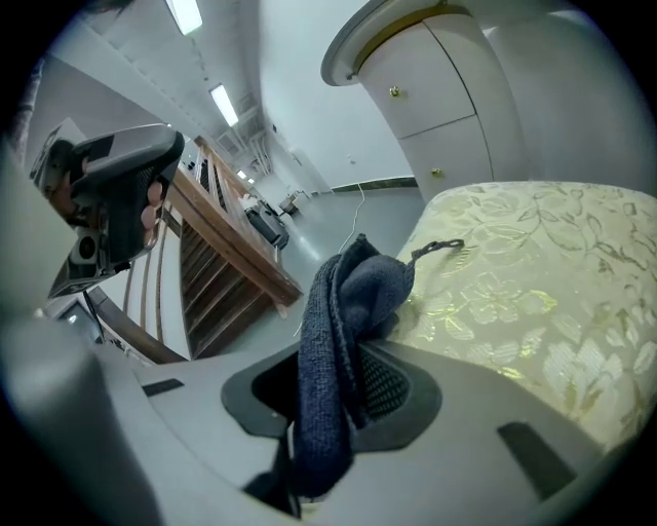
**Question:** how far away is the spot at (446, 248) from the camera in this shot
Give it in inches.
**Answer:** 4.5 in.

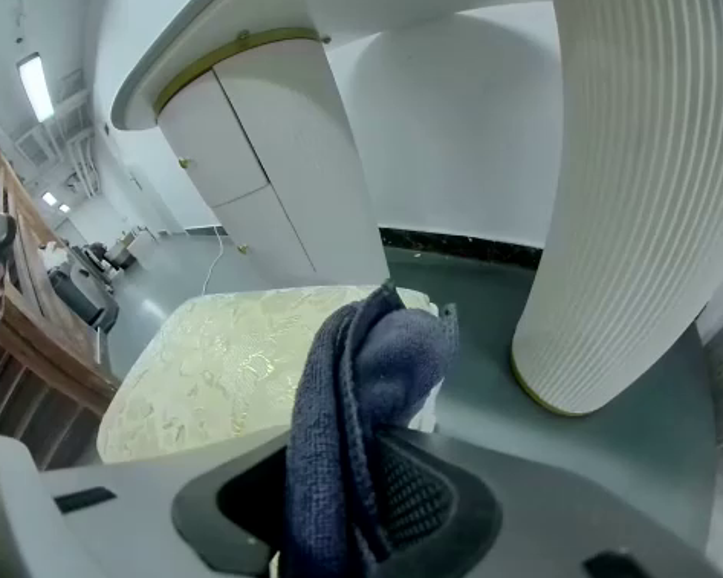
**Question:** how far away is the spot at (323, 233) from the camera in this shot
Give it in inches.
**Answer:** 19.5 in.

